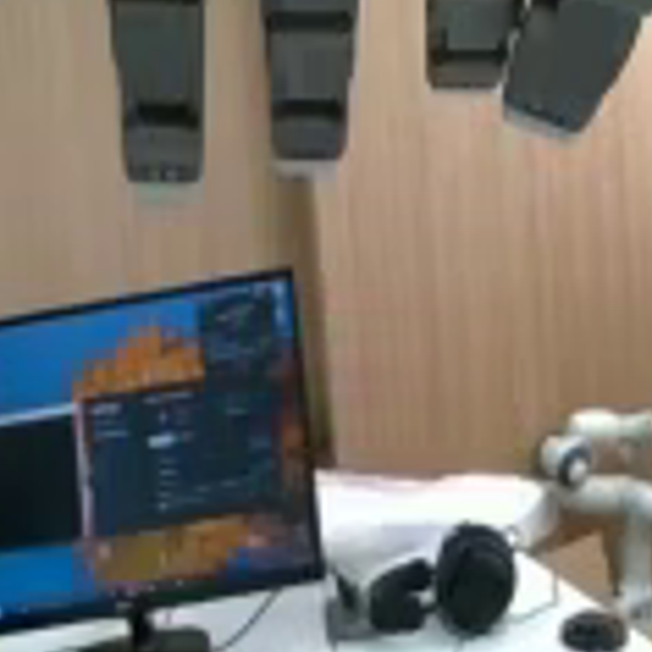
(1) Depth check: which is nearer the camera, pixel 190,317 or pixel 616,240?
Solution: Pixel 190,317.
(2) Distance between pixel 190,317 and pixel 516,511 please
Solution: 0.56 meters.
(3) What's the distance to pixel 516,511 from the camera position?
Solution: 1.20 meters.
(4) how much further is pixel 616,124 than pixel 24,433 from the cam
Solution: 1.88 meters.
